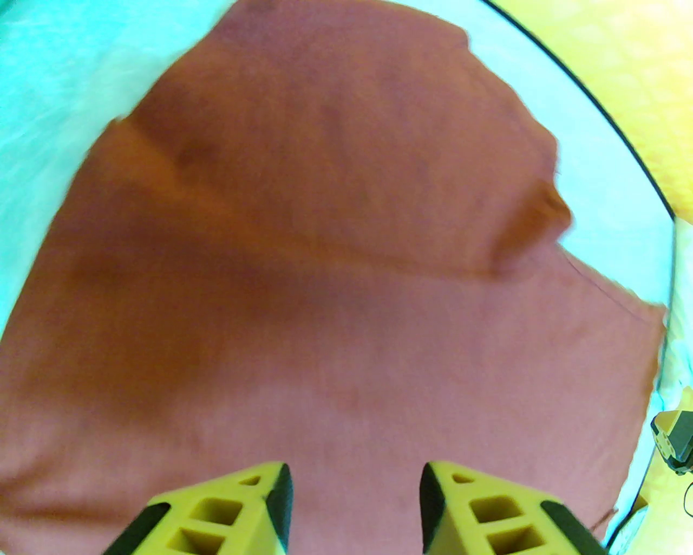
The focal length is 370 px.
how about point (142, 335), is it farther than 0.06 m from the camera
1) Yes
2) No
1
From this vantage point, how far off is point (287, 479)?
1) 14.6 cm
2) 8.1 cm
2
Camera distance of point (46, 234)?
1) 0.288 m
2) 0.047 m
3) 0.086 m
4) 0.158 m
3
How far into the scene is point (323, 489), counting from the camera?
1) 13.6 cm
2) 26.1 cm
1
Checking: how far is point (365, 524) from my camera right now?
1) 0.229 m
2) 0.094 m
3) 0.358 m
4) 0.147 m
4
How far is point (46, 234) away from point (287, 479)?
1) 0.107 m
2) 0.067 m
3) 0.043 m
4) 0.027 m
1
